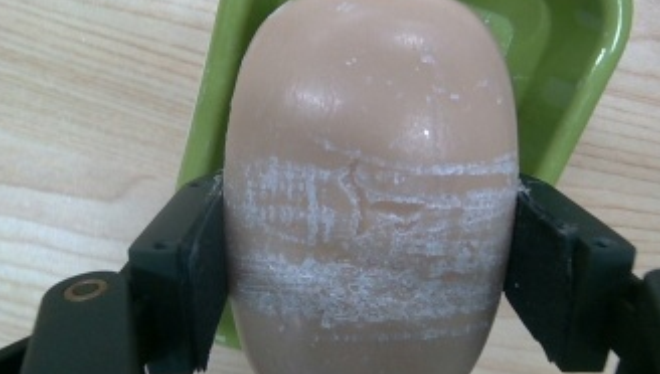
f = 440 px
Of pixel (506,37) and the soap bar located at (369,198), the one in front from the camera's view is the soap bar located at (369,198).
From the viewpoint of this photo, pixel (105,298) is 6.4 cm away.
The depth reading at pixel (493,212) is 7.7 cm.
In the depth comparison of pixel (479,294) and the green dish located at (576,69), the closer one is pixel (479,294).
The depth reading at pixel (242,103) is 7.5 cm.
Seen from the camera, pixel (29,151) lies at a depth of 14.5 cm.
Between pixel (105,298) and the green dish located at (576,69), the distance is 12.0 cm.
